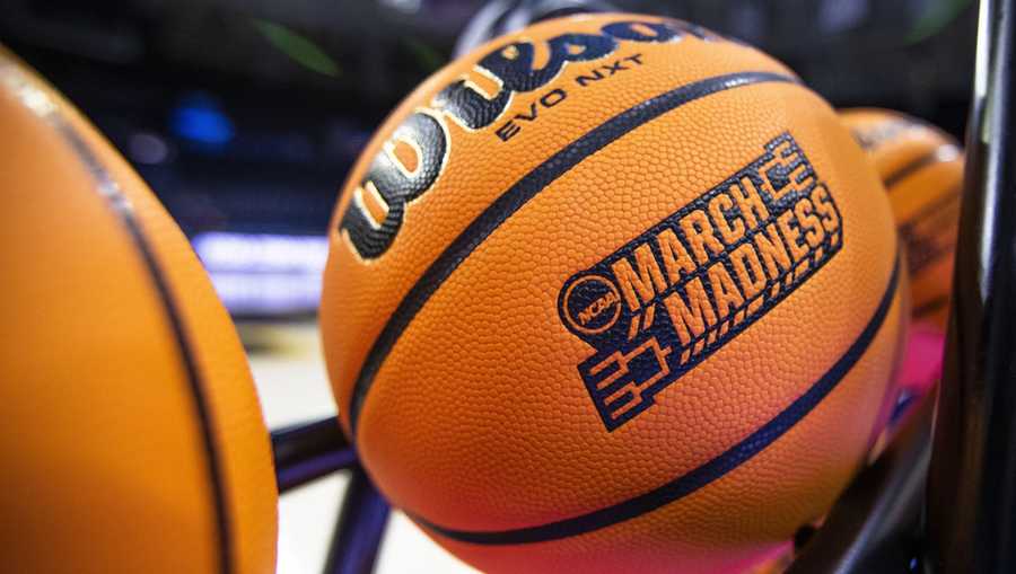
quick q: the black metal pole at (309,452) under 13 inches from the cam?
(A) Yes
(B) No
(B)
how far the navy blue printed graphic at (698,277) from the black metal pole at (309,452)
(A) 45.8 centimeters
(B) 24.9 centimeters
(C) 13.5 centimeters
(B)
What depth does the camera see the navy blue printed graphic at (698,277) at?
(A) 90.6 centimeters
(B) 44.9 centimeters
(B)
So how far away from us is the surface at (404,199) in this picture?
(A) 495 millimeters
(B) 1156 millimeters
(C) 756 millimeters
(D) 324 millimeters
(A)
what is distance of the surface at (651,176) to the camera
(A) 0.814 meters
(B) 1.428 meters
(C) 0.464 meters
(C)
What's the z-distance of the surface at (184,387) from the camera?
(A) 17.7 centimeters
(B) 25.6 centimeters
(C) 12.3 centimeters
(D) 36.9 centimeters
(D)
